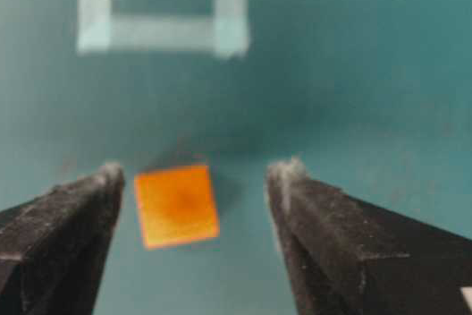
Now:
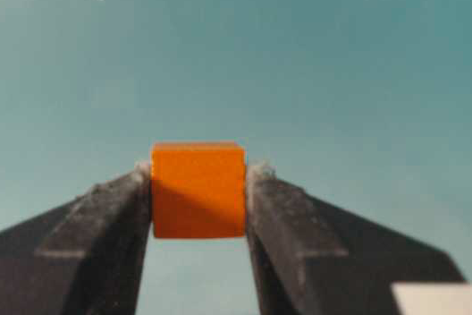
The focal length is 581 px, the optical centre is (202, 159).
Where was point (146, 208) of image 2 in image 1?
on the gripper
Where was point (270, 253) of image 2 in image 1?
on the gripper
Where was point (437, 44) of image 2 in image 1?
out of view
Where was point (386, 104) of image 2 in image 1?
out of view
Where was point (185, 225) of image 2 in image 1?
moved
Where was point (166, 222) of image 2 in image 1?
moved
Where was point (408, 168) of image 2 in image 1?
out of view
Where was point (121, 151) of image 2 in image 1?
out of view
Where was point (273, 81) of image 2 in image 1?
out of view
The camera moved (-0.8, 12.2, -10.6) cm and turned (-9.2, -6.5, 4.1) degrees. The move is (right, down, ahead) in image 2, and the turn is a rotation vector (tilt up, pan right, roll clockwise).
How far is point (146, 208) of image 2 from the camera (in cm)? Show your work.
Same point in image 1: it moves with the camera, so can't triangulate
Estimated depth ~ 13.8 cm
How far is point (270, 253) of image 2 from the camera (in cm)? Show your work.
Same point in image 1: it moves with the camera, so can't triangulate
Estimated depth ~ 11.8 cm
